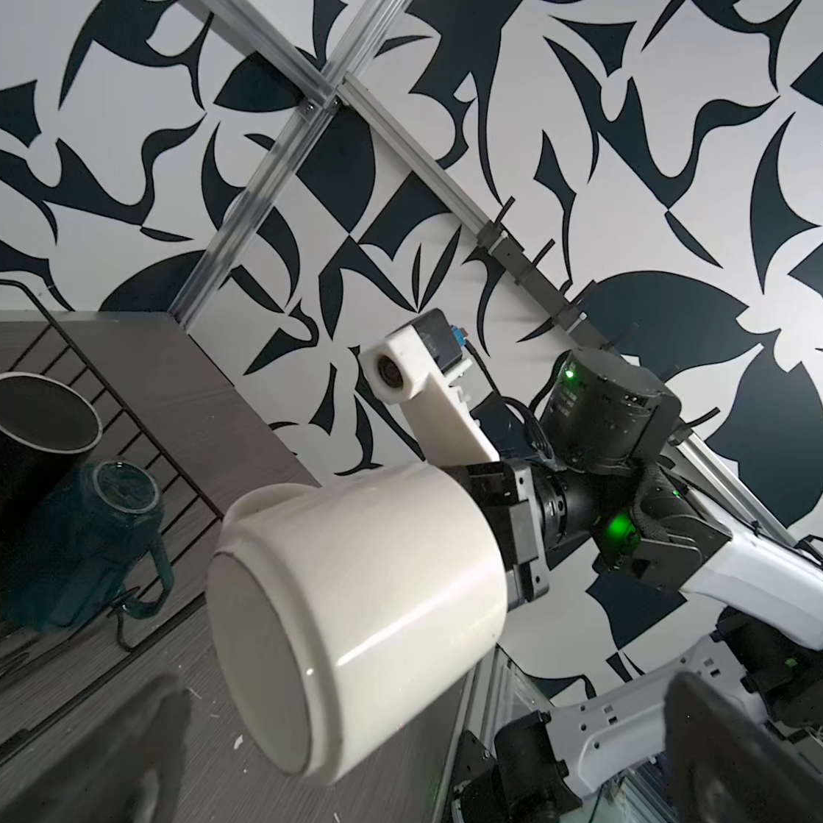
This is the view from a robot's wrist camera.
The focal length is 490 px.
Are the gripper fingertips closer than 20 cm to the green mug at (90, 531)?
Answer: nope
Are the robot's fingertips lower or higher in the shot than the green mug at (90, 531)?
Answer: lower
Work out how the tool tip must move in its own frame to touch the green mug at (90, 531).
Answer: left by 22.0 cm, down by 12.2 cm, forward by 20.3 cm
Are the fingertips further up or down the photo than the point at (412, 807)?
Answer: up
